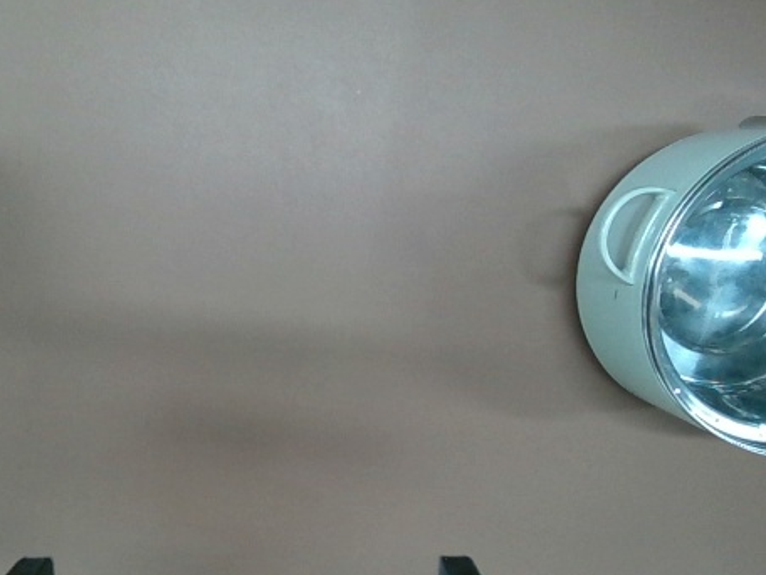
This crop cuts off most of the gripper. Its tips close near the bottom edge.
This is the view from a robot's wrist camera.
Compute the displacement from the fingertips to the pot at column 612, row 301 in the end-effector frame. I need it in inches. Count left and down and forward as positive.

(-10.4, -2.0, +13.9)

